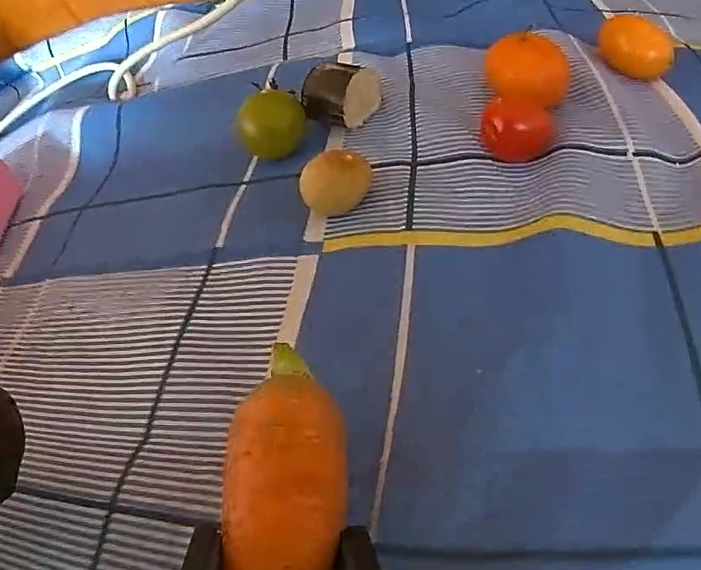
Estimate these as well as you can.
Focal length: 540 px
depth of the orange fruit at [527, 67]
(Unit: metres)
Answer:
0.21
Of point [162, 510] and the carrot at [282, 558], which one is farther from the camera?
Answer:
point [162, 510]
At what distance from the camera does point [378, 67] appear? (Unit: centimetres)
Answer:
28
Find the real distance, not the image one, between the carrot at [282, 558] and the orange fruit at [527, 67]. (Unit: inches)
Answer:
8
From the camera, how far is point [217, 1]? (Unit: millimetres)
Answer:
415
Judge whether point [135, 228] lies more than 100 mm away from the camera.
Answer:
yes
